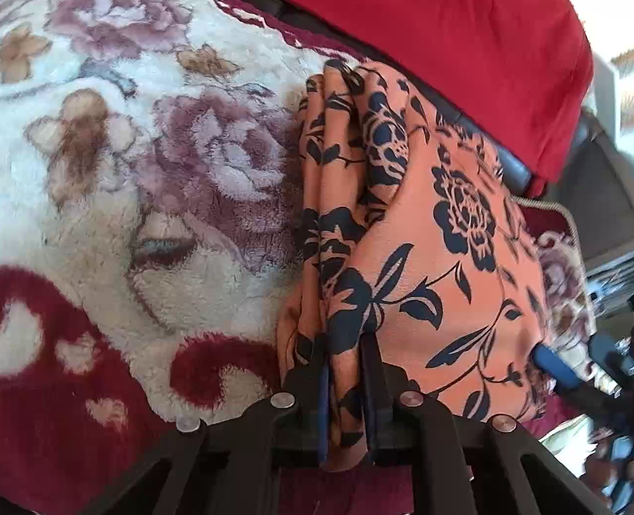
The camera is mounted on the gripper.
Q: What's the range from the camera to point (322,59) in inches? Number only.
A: 10.5
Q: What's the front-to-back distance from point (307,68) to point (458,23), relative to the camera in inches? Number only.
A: 3.9
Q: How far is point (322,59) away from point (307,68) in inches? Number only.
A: 1.4
